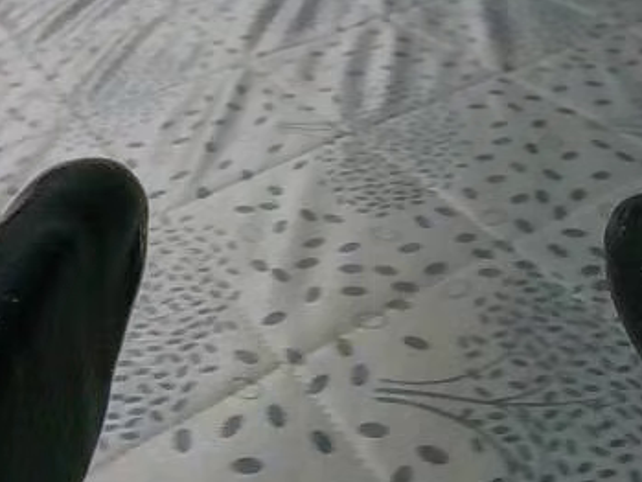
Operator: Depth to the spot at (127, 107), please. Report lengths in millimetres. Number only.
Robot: 394
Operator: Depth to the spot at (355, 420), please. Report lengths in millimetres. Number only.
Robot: 236
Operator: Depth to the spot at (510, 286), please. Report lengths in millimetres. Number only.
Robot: 274
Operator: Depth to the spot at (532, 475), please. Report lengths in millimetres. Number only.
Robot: 218
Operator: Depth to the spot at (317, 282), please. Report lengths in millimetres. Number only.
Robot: 282
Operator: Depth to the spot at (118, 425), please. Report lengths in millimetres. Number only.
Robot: 242
